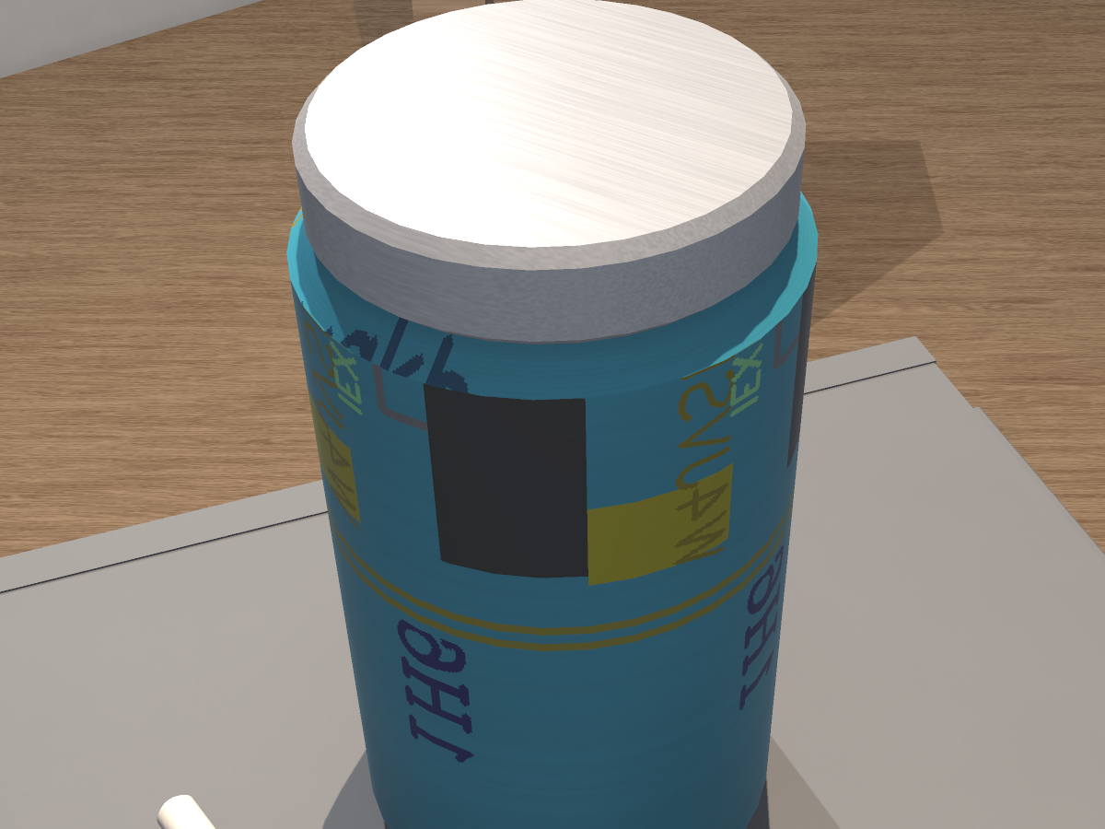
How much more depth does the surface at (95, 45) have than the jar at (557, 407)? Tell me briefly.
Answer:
Estimated 313.6 cm.
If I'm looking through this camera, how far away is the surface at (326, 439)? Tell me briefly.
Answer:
That's 23.7 cm.
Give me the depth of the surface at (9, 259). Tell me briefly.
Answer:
277.4 cm from the camera.
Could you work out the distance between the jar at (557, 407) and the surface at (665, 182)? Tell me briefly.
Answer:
About 3.2 cm, straight-line.
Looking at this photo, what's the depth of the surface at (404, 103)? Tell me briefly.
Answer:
22.4 cm, roughly.
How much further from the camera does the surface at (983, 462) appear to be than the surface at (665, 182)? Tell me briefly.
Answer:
Close to 17.1 cm.
